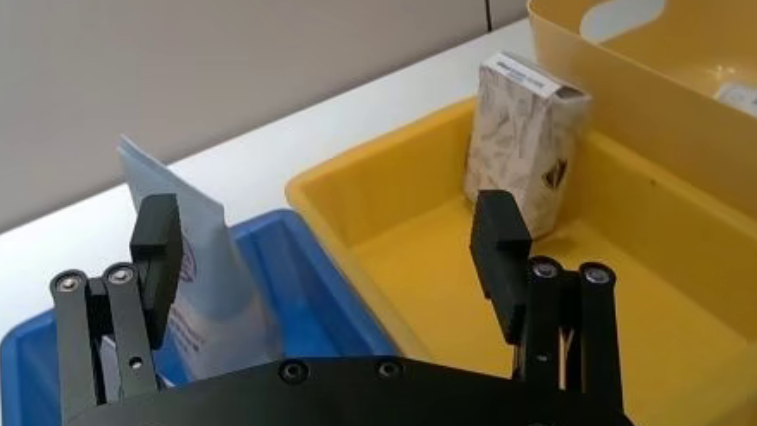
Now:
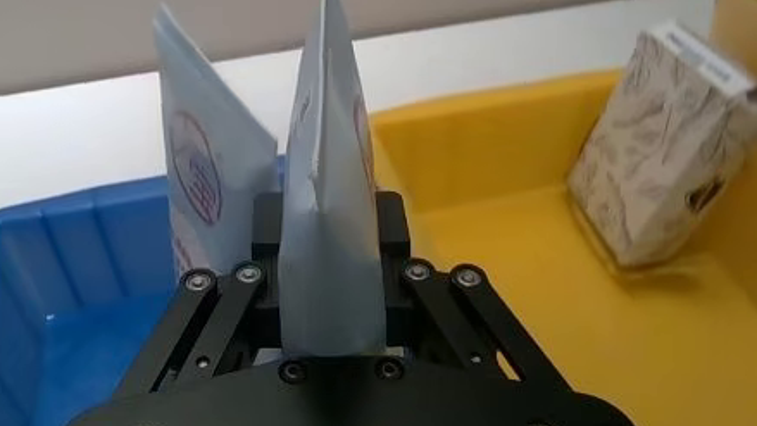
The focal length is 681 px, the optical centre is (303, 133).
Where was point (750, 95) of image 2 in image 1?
[561, 93]
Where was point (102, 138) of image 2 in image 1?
[78, 254]
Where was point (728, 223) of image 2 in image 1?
[584, 191]
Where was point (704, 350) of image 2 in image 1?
hidden
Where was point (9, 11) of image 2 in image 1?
out of view
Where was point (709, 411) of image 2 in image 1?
hidden
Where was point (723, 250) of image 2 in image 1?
[588, 213]
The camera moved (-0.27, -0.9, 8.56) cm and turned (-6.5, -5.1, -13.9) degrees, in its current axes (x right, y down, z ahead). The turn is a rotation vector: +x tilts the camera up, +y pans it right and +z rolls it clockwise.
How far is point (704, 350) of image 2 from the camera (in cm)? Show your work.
In image 1: hidden, so can't triangulate
Depth ≈ 31.3 cm
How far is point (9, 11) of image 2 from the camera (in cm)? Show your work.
In image 1: out of view, so can't triangulate
Depth ≈ 45.5 cm
